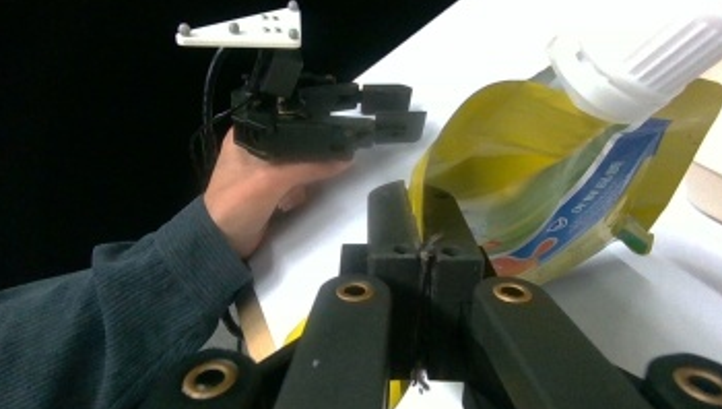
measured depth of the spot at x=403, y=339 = 3.3 inches
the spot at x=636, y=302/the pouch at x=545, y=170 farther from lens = The spot at x=636, y=302
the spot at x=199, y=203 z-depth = 13.2 inches
